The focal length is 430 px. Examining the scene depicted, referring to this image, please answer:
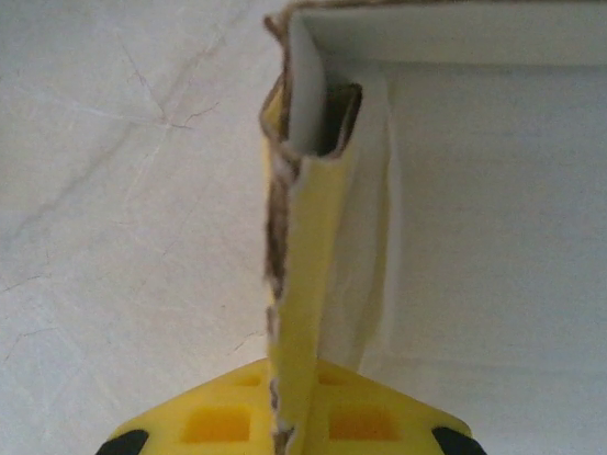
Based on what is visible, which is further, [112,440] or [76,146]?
[76,146]

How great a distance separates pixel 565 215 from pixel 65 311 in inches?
5.61

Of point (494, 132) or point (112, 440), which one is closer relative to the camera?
point (112, 440)

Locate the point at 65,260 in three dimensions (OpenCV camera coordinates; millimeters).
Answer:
(-70, 10, 124)

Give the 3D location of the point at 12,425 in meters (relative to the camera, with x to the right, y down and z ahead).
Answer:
(-0.089, 0.061, 0.128)

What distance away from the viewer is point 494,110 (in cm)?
11.3

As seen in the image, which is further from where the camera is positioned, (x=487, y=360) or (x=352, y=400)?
(x=487, y=360)

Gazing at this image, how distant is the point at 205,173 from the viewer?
119 mm

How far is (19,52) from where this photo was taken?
120mm

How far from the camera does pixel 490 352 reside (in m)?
0.12

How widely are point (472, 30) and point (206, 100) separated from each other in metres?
0.07

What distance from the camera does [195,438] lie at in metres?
0.07

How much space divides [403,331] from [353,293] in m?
0.02

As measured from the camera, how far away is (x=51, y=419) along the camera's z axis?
12.7 centimetres

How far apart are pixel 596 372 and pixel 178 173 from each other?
0.409 ft

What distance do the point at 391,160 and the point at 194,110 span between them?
5.5cm

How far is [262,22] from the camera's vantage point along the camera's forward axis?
0.378 feet

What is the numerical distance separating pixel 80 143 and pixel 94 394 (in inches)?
2.93

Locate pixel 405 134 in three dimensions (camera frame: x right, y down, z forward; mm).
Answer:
(26, -24, 112)

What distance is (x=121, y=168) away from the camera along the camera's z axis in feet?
0.40

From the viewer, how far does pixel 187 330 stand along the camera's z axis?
0.12 meters
